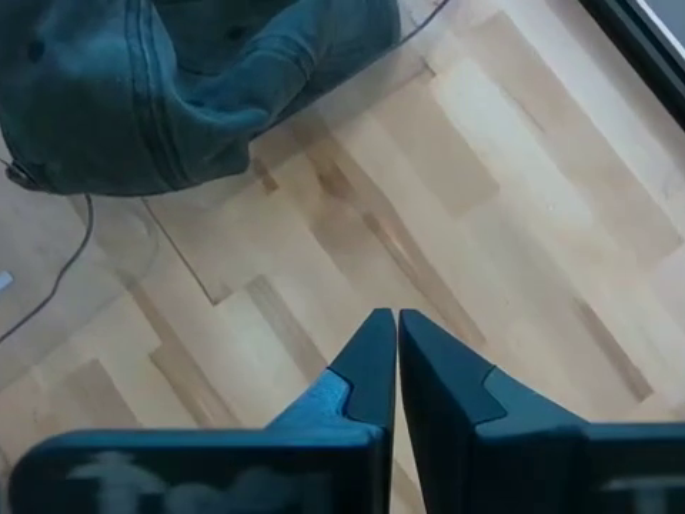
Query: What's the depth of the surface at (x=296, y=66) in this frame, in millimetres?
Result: 228
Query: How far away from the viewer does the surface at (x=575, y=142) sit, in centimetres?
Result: 33.7
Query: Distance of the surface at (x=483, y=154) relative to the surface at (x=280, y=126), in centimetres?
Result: 15.2
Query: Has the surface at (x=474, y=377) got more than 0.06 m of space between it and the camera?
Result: Yes
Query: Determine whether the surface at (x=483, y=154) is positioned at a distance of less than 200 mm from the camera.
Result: No
